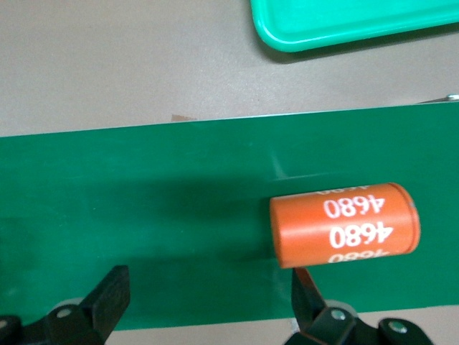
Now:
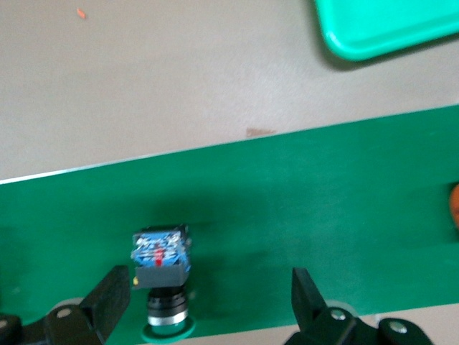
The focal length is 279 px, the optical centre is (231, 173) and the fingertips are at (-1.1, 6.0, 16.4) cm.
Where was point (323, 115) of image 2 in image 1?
[254, 107]
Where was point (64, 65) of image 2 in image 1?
out of view
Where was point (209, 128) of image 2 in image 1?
[132, 110]
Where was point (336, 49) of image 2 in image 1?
[268, 39]
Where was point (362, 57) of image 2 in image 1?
[297, 48]
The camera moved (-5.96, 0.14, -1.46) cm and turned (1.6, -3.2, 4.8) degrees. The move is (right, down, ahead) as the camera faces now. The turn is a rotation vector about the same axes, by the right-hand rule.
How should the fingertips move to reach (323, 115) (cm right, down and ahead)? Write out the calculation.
In image 1: (254, 107)
Lens distortion: small
With the camera's turn undone = (254, 107) rotated by (-1.6, 3.2, -4.8) degrees = (264, 112)
Parallax in x = 264 - 323 = -59 px
Pixels from centre = 264 - 231 = 33 px
Depth = (focal length * move right - pixels from centre * move ahead) / parallax = (279 * (-5.96) - 33 * (-1.46)) / (-59) = (-1662.84 - (-48.18)) / (-59) = -1614.66 / (-59) = 27.4 cm
Right of the camera = (x - centre x) * depth / focal length = (323 - 231) * 27.4 / 279 = 9.0 cm
Down from the camera = (y - centre y) * depth / focal length = (115 - 173) * 27.4 / 279 = -5.7 cm
From the fingertips = (right, down, depth) - fingertips = (9.0, -5.7, 27.4) - (-1.1, 6.0, 16.4) = (10.1, -11.7, 11.0) cm
Between the fingers? no
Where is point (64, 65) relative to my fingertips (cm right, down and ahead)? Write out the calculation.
In image 1: out of view, so can't triangulate
Depth by eye ~ 27.7 cm
Right of the camera ~ -16.8 cm
Down from the camera ~ -10.9 cm
From the fingertips = (right, down, depth) - fingertips = (-16.8, -10.9, 27.7) - (-1.1, 6.0, 16.4) = (-15.7, -16.9, 11.3) cm
Between the fingers? no
